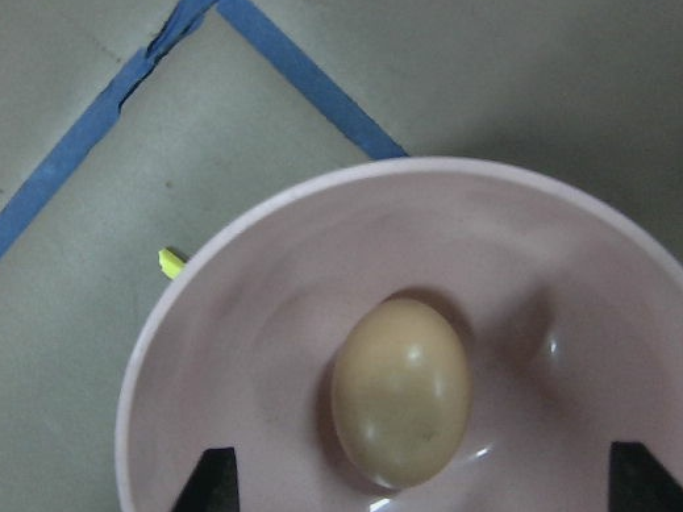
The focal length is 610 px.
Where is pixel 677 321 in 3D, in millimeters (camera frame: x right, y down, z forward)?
(79, 16, 140)

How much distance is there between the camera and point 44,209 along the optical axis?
214 mm

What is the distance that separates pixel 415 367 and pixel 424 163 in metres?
0.072

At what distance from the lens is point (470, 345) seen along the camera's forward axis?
0.204 m

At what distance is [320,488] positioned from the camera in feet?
0.691

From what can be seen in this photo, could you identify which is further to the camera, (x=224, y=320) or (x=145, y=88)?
(x=145, y=88)

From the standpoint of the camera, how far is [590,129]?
193 millimetres

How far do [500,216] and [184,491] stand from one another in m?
0.102

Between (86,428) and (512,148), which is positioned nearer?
(512,148)

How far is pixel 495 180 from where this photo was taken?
131 mm

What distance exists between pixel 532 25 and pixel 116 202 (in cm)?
14.9

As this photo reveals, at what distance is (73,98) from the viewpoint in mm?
206

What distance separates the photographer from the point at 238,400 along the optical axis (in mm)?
198

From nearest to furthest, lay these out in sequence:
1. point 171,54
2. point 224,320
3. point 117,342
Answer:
point 224,320
point 171,54
point 117,342

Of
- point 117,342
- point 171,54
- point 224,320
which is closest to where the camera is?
point 224,320

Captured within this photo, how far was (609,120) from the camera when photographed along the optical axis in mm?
191

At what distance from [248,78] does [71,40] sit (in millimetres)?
59

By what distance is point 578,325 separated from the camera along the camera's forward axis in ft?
0.591

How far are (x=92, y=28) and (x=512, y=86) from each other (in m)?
0.138

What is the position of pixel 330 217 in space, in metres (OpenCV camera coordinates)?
(-0.003, -0.011, 0.171)

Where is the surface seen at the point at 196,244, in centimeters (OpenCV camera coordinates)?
(-4.9, -0.4, 21.2)

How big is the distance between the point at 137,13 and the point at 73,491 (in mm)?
174
